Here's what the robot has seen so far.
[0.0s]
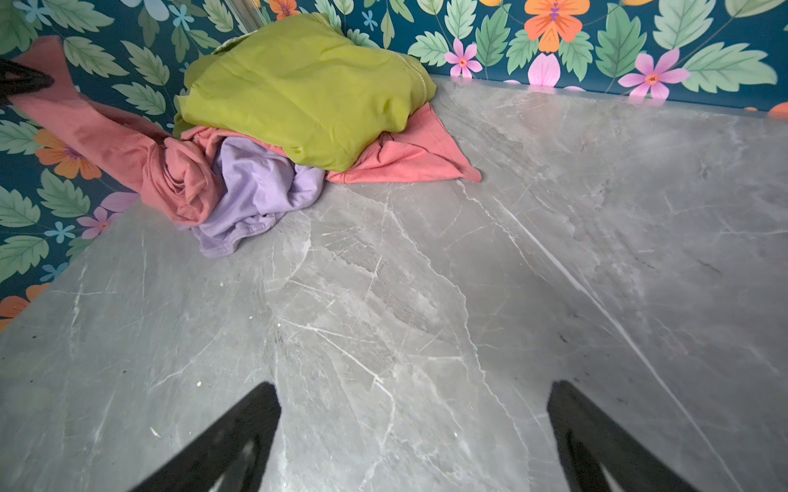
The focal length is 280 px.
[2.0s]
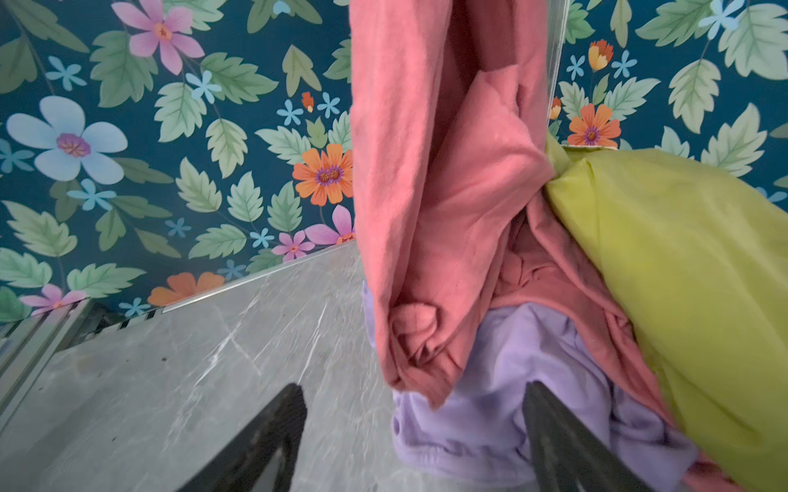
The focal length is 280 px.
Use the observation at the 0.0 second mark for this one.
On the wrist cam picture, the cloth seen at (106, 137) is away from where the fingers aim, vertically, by 46 millimeters up.
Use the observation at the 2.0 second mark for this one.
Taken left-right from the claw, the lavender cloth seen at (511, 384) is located 68 millimeters right.
